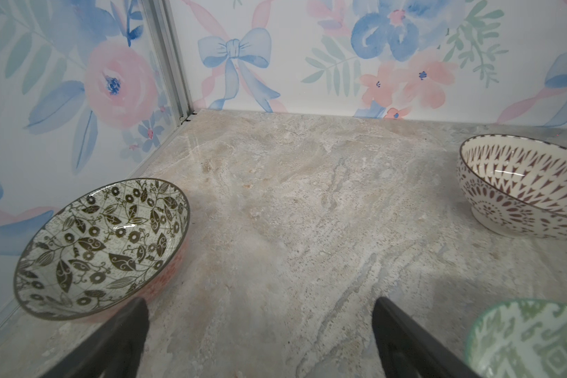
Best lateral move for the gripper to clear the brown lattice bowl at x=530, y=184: left.
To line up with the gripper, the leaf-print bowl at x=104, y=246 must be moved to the right in this image.
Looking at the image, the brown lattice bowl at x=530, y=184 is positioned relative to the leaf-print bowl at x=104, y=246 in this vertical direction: up.
